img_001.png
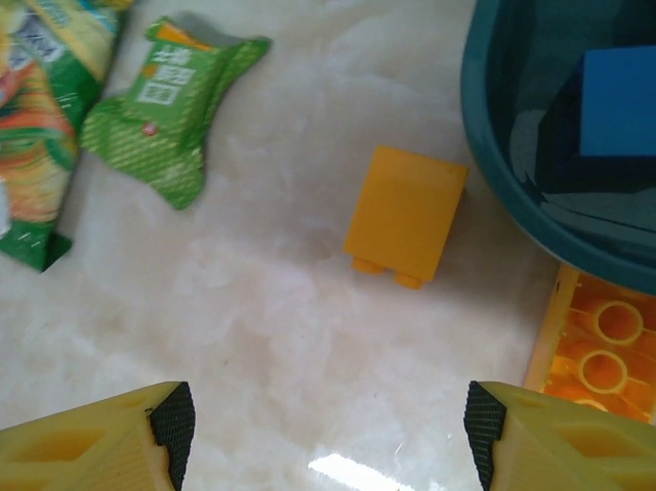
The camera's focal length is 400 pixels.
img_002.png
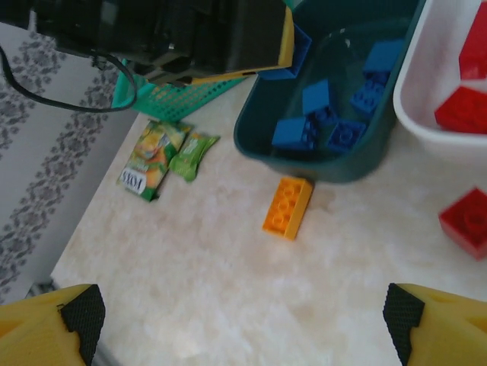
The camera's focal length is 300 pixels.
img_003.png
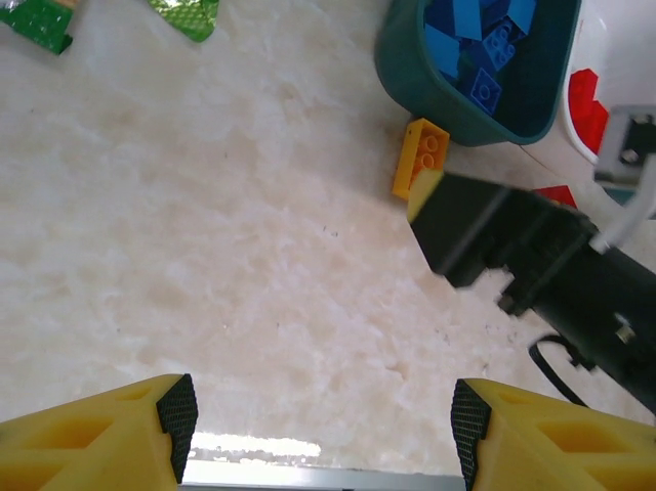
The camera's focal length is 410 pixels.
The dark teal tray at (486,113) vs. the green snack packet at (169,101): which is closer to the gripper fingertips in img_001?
the dark teal tray
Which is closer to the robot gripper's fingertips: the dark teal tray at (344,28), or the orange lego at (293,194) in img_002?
the orange lego
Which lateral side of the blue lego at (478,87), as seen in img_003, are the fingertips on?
left
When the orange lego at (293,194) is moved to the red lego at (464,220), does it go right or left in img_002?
right
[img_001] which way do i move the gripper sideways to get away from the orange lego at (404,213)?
left
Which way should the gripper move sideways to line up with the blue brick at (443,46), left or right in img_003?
right
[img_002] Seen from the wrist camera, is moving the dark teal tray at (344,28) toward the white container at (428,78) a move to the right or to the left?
right
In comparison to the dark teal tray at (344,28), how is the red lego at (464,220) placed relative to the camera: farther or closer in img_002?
closer
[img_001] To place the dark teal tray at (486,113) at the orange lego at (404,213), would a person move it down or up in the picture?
down
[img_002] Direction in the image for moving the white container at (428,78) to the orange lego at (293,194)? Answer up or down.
down
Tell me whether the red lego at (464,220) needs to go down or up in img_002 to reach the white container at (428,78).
up
